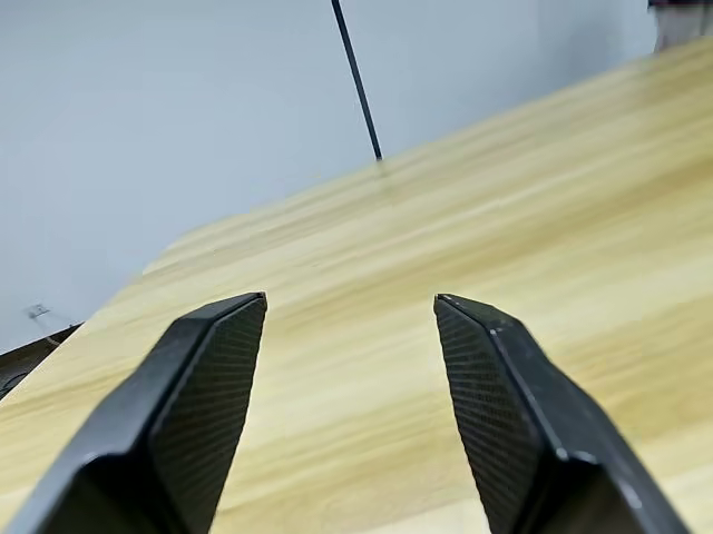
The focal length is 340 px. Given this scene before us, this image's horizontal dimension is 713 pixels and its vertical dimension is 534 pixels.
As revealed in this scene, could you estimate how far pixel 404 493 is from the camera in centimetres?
15.6

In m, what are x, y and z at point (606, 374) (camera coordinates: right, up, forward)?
(0.123, -0.044, 0.168)

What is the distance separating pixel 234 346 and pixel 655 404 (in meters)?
0.179

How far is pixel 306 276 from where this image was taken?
1.305 ft

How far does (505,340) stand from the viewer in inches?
2.60

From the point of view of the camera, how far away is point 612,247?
0.827 feet

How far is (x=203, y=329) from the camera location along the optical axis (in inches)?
2.73

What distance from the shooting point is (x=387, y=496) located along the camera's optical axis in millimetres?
157

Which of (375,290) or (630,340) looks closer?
(630,340)

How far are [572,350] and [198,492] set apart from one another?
7.58 inches

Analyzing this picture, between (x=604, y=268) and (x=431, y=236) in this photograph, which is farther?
(x=431, y=236)

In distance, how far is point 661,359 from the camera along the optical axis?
0.539 feet

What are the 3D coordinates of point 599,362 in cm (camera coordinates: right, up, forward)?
(12.4, -3.9, 17.5)

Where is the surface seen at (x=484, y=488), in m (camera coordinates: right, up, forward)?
(0.026, -0.042, 0.070)

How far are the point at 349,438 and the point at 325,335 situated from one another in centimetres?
10.6

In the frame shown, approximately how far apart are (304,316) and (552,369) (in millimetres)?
277

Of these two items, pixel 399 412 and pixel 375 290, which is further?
pixel 375 290

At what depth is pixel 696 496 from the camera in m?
0.118

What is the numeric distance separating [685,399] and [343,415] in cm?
16.6

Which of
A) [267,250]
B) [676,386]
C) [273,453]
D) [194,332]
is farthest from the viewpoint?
[267,250]

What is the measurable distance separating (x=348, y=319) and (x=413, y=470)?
0.483 feet

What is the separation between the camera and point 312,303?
0.339m

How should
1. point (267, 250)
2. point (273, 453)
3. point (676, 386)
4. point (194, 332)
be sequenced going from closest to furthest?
point (194, 332), point (676, 386), point (273, 453), point (267, 250)
